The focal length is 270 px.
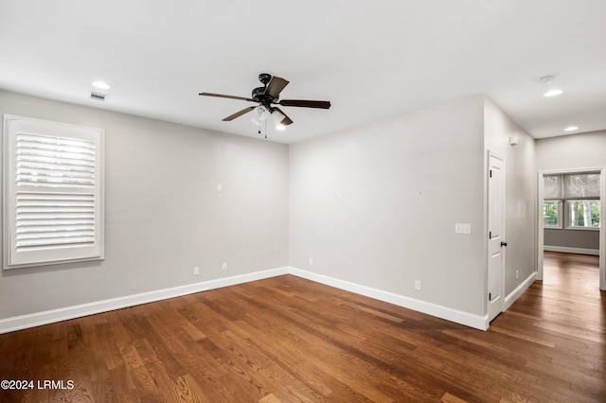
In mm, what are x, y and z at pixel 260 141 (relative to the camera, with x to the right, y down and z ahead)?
(-855, -1221, 5551)

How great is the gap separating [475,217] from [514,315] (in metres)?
1.58

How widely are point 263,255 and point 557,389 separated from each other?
443 centimetres

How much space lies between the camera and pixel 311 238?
5.45 metres

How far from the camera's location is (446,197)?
355 cm

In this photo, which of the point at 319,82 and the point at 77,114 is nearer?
the point at 319,82

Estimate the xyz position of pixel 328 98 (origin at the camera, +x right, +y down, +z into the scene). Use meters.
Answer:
(0.31, -1.29, 3.42)

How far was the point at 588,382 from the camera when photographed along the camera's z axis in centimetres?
227

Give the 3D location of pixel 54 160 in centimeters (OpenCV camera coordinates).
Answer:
(-313, -52, 344)

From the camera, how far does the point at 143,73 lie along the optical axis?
2.79 metres

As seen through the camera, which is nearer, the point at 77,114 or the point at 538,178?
the point at 77,114

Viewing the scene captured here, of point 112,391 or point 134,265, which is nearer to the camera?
point 112,391

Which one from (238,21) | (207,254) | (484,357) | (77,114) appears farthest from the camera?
(207,254)

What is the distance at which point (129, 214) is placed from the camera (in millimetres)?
3996

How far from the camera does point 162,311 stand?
380 cm

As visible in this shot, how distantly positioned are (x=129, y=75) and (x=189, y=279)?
3.15 m

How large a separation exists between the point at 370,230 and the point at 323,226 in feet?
3.52

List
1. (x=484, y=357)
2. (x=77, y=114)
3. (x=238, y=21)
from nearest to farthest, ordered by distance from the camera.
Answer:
(x=238, y=21) < (x=484, y=357) < (x=77, y=114)

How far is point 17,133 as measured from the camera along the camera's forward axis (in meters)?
3.23

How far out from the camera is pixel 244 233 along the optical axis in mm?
5281

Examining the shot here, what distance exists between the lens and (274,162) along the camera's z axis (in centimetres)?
577

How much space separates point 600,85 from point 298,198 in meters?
4.51

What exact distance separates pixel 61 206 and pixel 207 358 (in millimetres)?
2735
